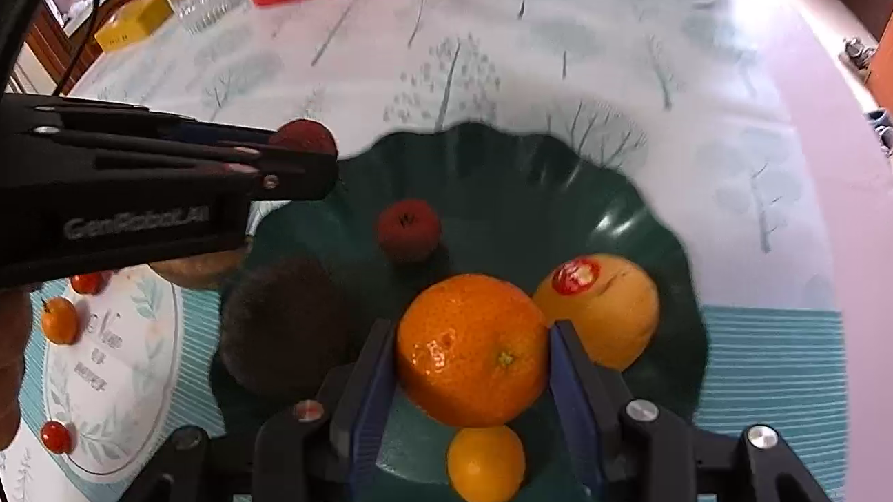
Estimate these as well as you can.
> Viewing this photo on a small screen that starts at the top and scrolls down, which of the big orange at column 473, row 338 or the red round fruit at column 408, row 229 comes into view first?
The red round fruit.
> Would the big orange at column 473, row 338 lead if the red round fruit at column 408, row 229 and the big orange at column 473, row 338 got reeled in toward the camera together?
Yes.
